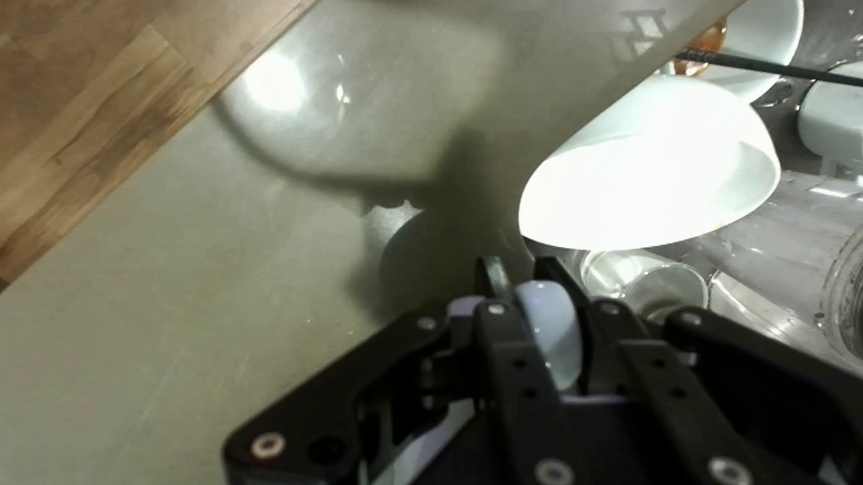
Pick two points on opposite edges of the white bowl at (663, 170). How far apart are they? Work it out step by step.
True span ≈ 15.2 cm
Edge pixels: (565, 247), (749, 106)
Apparent span = √((749 - 565)² + (247 - 106)²) = 232 px
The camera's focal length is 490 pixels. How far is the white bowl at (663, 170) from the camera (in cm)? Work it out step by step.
Distance from the camera = focal length · true span / apparent span = 490 · 15.2 / 232 = 32.1 cm
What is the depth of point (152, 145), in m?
1.06
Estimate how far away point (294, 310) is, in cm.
20.5
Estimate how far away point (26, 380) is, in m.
0.20
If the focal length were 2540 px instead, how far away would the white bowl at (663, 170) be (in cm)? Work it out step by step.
Distance from the camera = focal length · true span / apparent span = 2540 · 15.2 / 232 = 166.4 cm
